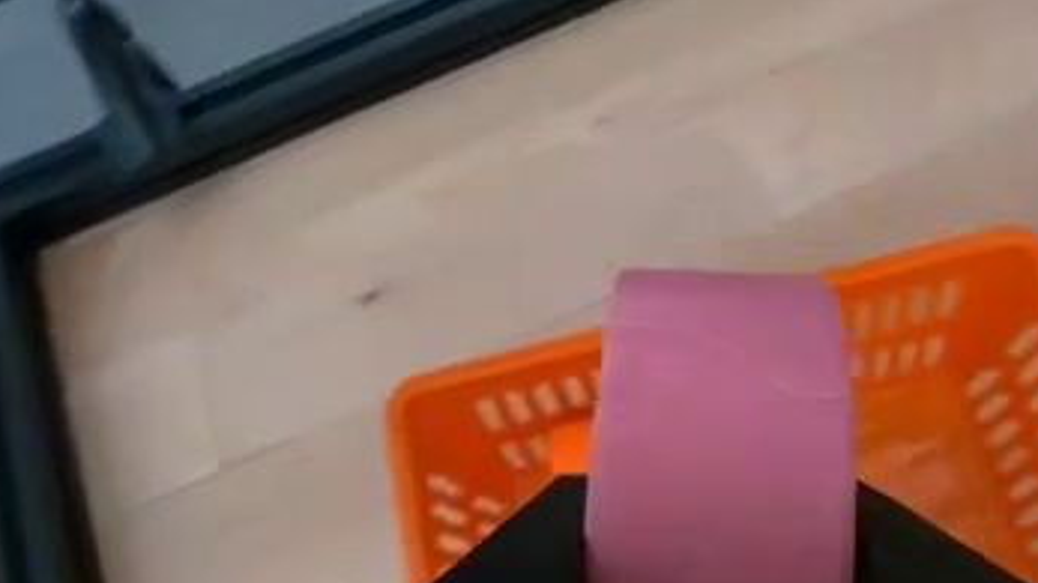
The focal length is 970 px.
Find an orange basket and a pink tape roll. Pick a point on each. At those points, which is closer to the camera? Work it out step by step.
Orange basket: at (1003, 449), depth ≈ 24.1 cm
Pink tape roll: at (725, 414), depth ≈ 8.6 cm
Comparison: 8.6 < 24.1
Closer to the camera: pink tape roll
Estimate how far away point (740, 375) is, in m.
0.088
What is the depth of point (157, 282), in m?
0.299
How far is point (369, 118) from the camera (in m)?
0.314
